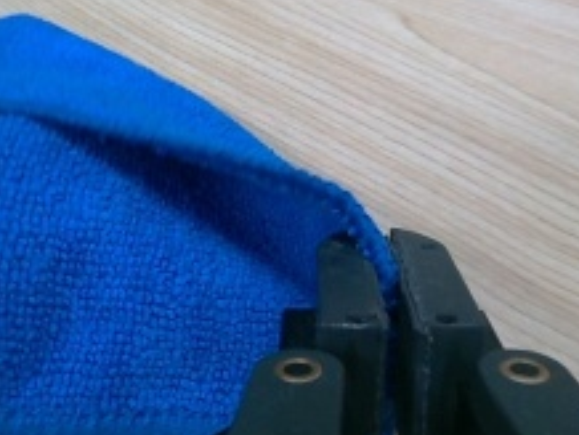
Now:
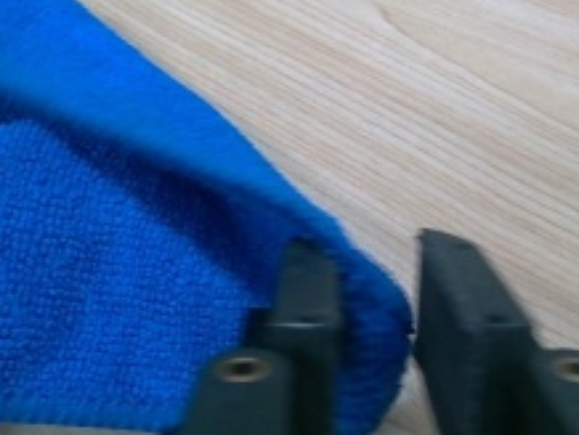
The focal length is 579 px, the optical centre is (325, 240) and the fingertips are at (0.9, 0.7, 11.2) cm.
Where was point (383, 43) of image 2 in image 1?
[405, 53]
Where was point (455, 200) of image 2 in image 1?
[493, 226]
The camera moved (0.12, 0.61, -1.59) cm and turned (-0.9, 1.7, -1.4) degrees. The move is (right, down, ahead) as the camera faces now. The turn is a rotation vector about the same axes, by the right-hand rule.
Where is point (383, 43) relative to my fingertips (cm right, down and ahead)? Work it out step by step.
Match in image 1: (405, 53)
Lens distortion: small
Without the rotation = (405, 53) rotated by (0.9, -1.7, 1.4) degrees = (393, 45)
Shift in x = 393 − 383 = 10 px
Pixels from centre = 393 − 325 = 68 px
Depth = (focal length × move right − pixels from centre × move ahead) ÷ shift = (579 × 0.12 − 68 × (-1.59)) ÷ 10 = (69.48 − (-108.12)) ÷ 10 = 177.6 ÷ 10 = 17.8 cm
Right of the camera = (x − centre x) × depth ÷ focal length = (383 − 325) × 17.8 ÷ 579 = 1.8 cm
Down from the camera = (y − centre y) × depth ÷ focal length = (43 − 240) × 17.8 ÷ 579 = -6.1 cm
Offset = (right, down, depth) − fingertips = (1.8, -6.1, 17.8) − (0.9, 0.7, 11.2) = (0.9, -6.8, 6.6) cm
Would the fingertips close on that exact spot? no
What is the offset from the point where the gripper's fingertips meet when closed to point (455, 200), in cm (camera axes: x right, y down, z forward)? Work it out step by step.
Match in image 1: (493, 226)
Lens distortion: small
Without the rotation = (493, 226) rotated by (0.9, -1.7, 1.4) degrees = (475, 221)
Shift in y = 221 − 200 = 21 px
Pixels from centre = 221 − 240 = -19 px
Depth = (focal length × move down − pixels from centre × move ahead) ÷ shift = (579 × 0.61 − (-19) × (-1.59)) ÷ 21 = (353.19 − 30.21) ÷ 21 = 322.98 ÷ 21 = 15.4 cm
Right of the camera = (x − centre x) × depth ÷ focal length = (455 − 325) × 15.4 ÷ 579 = 3.5 cm
Down from the camera = (y − centre y) × depth ÷ focal length = (200 − 240) × 15.4 ÷ 579 = -1.1 cm
Offset = (right, down, depth) − fingertips = (3.5, -1.1, 15.4) − (0.9, 0.7, 11.2) = (2.6, -1.8, 4.2) cm
Would the fingertips close on that exact spot? no
